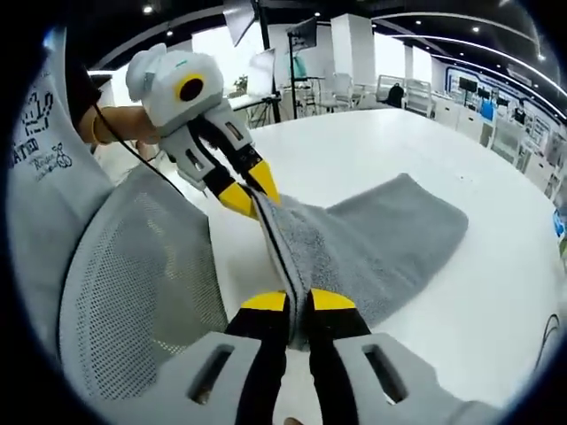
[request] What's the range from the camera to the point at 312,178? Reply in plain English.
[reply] Seen from the camera, the point at 312,178 lies at a depth of 395 millimetres.
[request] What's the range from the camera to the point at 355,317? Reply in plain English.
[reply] Seen from the camera, the point at 355,317 lies at a depth of 73 millimetres.
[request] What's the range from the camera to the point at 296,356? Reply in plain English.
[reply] Seen from the camera, the point at 296,356 lies at a depth of 149 millimetres.
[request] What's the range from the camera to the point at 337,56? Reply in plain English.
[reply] Seen from the camera, the point at 337,56 lies at a depth of 3412 millimetres.
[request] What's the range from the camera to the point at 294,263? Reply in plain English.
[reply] Seen from the camera, the point at 294,263 lies at a depth of 127 millimetres.
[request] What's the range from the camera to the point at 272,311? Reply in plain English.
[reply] Seen from the camera, the point at 272,311 lies at a depth of 81 millimetres.
